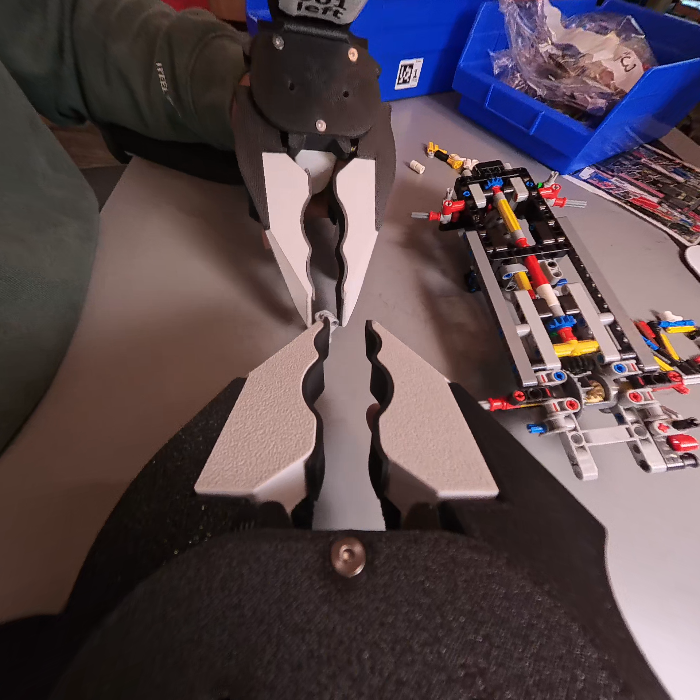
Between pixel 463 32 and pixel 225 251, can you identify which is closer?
pixel 225 251

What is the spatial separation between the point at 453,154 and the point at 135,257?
1.164 ft

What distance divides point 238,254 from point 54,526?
7.83 inches

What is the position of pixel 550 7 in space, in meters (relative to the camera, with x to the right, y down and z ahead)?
(0.262, -0.447, 0.383)

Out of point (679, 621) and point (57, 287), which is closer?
point (679, 621)

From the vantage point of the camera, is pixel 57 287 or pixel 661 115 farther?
pixel 661 115

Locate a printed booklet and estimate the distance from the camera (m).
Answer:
(644,189), 0.357 m

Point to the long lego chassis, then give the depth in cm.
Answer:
(549, 302), 18.1 cm

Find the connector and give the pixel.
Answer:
(328, 317)

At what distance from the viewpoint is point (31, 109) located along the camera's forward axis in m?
0.215

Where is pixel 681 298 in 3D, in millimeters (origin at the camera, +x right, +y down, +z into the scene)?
(296, -46, 262)

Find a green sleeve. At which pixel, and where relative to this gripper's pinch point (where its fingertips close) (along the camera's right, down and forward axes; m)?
[113,67], offset (-0.207, -0.232, 0.104)

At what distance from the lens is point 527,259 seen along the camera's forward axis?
19.7cm

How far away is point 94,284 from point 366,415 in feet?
0.717

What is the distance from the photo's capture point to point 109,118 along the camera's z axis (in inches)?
11.41

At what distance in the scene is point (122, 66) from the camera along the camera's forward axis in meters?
0.253

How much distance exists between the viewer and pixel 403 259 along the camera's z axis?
257 mm

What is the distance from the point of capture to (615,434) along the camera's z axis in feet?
0.502

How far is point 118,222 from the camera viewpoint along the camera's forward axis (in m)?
0.249

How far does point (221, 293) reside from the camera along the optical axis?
221 millimetres

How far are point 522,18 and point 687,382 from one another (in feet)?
1.516
